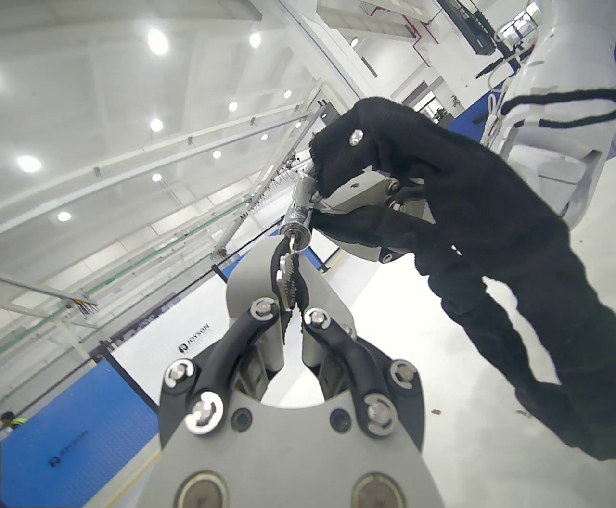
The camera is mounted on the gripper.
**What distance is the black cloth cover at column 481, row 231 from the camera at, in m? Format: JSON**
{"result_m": 0.089}

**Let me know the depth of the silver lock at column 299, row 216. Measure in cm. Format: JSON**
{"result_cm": 13.7}

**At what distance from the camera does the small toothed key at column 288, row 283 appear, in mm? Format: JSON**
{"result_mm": 112}

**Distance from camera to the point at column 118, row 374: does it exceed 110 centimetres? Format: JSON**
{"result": true}

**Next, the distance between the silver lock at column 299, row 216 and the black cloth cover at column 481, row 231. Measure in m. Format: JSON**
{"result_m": 0.087}

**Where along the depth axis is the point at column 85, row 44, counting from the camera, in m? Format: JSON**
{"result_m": 2.227}

